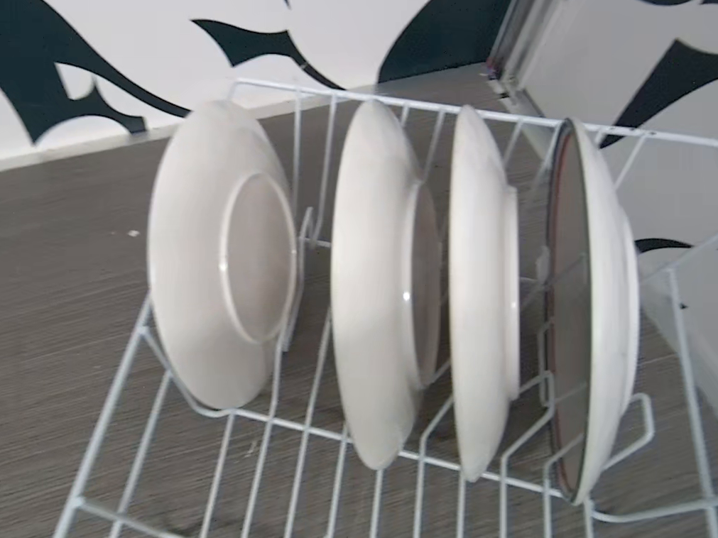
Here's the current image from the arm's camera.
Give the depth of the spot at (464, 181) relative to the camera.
22.4 cm.
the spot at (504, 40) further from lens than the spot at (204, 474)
yes
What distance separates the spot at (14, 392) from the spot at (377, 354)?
Approximately 28.5 cm.
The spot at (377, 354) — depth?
22.2 cm, roughly.
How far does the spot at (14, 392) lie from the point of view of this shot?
Its depth is about 31.2 cm.
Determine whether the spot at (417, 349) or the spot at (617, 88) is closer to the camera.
Going with the spot at (417, 349).
